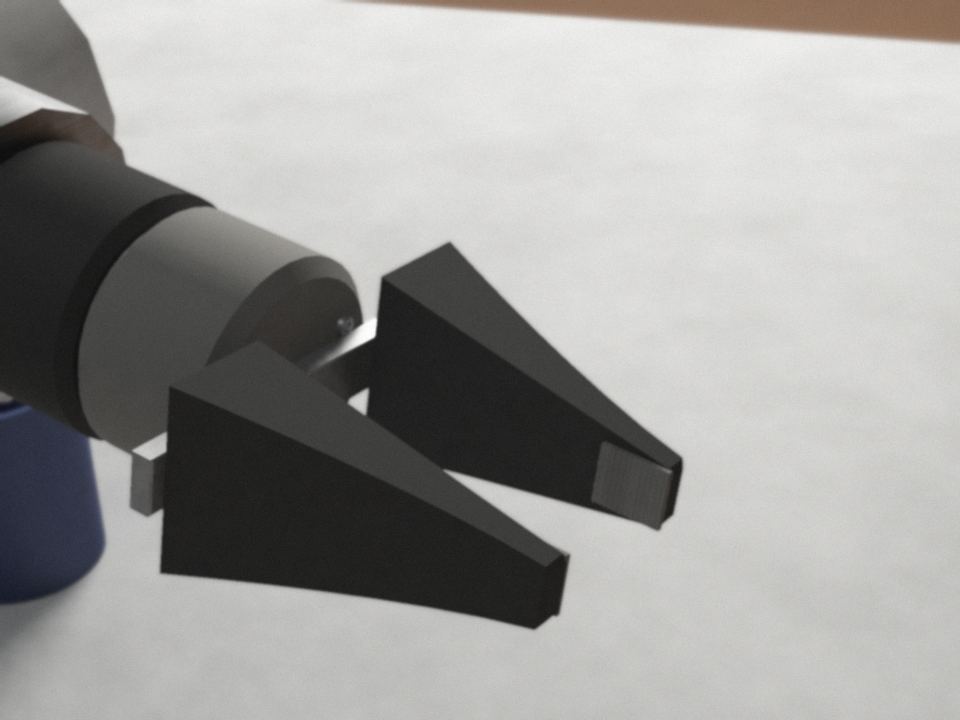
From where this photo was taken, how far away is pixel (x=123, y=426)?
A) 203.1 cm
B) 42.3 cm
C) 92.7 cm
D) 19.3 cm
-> B
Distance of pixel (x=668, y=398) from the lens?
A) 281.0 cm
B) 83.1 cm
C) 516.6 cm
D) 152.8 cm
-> B
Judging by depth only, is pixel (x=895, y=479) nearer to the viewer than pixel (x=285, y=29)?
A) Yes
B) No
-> A
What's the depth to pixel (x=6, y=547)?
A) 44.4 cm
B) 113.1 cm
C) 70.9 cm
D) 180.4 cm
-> C
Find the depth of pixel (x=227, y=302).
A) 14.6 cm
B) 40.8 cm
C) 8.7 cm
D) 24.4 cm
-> B
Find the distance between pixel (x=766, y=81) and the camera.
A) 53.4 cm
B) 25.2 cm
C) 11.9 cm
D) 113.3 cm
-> D
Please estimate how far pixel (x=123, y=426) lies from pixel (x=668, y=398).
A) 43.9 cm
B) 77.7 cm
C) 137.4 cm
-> A
